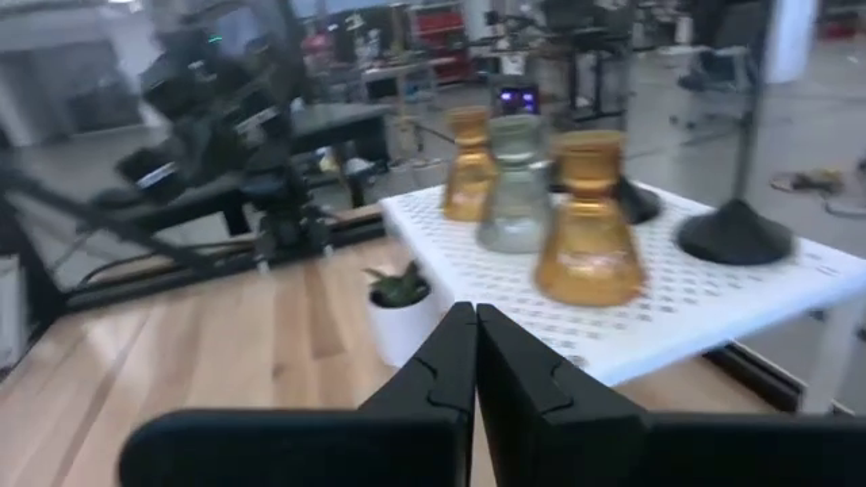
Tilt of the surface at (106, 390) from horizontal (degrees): 0
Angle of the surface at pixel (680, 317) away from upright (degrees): 89
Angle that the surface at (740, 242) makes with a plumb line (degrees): 57
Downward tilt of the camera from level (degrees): 26
